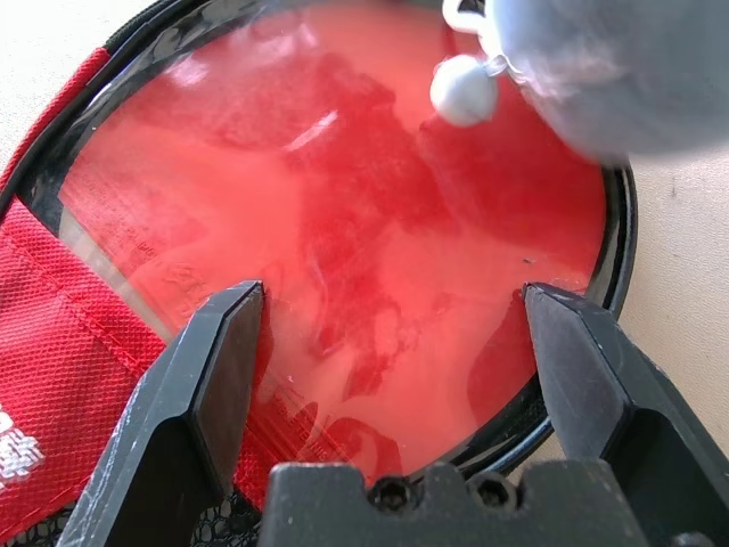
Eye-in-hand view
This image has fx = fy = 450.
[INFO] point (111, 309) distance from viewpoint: 11 cm
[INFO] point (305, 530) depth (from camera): 5 cm
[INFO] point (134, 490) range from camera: 6 cm
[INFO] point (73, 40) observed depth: 16 cm
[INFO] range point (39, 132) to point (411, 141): 11 cm
